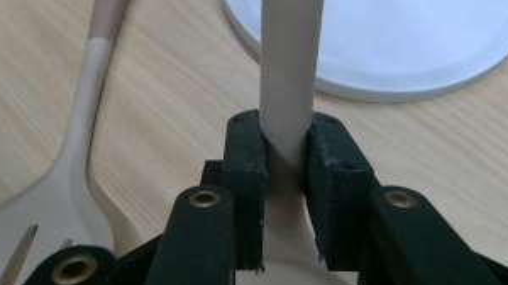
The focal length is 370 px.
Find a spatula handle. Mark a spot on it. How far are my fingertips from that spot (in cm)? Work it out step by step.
Where the fingertips would meet: pixel (279, 139), depth: about 11.2 cm
Spatula handle: pixel (290, 43), depth: about 8.0 cm
Forward = object depth - fingertip depth = 8.0 - 11.2 = -3.2 cm
Right of the fingertips: about 0.0 cm
Down from the fingertips: about -2.3 cm
Straight-line distance = sqrt(forward^2 + right^2 + down^2) = sqrt((-3.2)^2 + 0.0^2 + (-2.3)^2) = 3.9 cm
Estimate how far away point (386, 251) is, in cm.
6.3
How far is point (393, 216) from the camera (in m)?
0.067
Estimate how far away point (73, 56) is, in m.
0.232
